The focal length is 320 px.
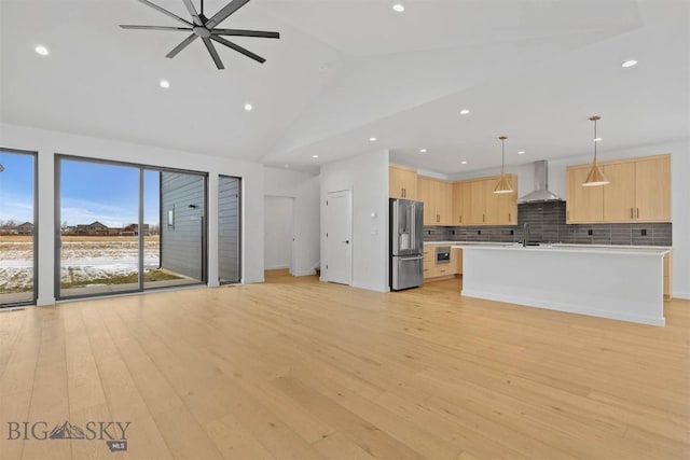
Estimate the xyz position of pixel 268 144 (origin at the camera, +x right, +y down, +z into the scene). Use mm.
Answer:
(-1596, -1789, 6805)

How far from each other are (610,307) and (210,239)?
672cm

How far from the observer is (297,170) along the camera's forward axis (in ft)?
28.1

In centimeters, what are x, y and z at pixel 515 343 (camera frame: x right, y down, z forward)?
(174, 115, 330)

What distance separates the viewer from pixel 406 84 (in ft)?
13.7

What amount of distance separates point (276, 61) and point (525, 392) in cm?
490

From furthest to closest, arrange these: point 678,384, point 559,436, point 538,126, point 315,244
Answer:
1. point 315,244
2. point 538,126
3. point 678,384
4. point 559,436

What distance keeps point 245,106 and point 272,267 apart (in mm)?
5142

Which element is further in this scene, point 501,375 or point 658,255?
point 658,255

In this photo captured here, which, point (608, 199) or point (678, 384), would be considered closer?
point (678, 384)

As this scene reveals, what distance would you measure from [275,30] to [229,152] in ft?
10.4

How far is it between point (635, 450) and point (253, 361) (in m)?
2.58

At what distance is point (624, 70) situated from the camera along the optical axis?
3193 millimetres

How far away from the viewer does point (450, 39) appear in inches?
136

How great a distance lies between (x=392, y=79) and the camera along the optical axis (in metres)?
4.30

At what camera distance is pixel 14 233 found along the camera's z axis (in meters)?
4.93

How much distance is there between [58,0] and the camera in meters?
3.46

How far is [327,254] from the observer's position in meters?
7.50

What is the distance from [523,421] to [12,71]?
647 centimetres

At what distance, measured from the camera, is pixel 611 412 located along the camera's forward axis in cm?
204

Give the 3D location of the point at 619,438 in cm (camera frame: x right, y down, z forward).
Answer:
(150, 114, 177)

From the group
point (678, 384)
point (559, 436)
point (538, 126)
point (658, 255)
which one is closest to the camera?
point (559, 436)

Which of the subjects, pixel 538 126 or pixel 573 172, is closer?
pixel 538 126
